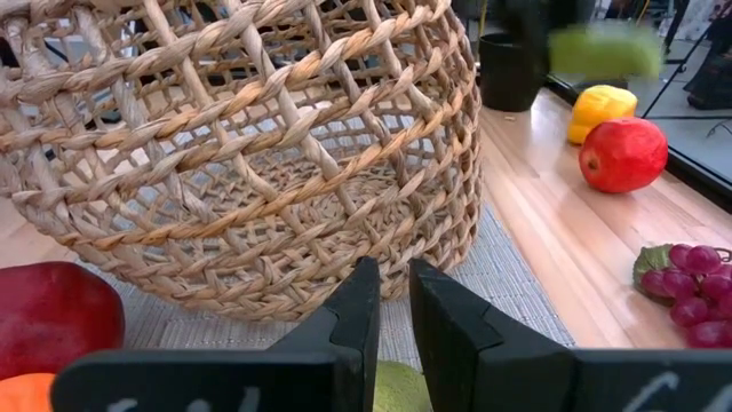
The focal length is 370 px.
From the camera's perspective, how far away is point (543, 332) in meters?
0.239

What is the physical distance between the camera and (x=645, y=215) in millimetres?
350

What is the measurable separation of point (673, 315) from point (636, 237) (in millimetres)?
100

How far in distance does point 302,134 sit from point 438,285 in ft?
0.210

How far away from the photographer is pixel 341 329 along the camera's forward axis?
0.064 m

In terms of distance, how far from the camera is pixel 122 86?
111mm

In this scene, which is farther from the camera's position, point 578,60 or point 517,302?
point 578,60

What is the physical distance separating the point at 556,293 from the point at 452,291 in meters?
0.225

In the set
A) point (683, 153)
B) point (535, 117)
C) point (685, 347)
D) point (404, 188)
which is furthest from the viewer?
point (535, 117)

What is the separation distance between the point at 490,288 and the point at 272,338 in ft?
0.508

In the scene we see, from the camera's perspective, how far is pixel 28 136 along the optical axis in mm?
122

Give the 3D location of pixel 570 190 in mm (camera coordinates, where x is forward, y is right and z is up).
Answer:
(384, 215, 16)

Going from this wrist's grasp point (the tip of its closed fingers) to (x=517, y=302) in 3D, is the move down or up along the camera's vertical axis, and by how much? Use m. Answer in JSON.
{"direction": "down", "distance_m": 0.049}

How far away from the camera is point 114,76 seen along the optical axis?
0.357 feet

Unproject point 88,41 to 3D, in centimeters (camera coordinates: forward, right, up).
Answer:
(10.8, -8.0, 4.8)

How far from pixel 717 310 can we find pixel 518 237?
0.131 metres

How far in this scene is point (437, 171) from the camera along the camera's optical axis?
165 mm

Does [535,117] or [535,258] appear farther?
[535,117]

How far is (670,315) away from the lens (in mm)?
243

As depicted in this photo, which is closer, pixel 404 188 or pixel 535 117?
pixel 404 188

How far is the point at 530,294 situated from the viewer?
0.266m

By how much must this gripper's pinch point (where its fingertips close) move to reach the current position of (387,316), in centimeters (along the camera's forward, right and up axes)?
(13.9, 0.6, -5.5)

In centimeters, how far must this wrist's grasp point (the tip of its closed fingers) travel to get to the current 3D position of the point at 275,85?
6.7

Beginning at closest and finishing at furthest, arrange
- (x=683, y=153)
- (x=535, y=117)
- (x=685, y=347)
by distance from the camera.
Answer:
(x=685, y=347) < (x=683, y=153) < (x=535, y=117)

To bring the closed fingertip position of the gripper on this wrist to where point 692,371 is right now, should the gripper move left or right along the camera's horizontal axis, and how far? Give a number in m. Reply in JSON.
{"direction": "right", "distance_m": 0.021}

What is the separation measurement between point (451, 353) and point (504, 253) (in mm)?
251

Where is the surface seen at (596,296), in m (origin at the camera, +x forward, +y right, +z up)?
(0.264, 0.167, -0.065)
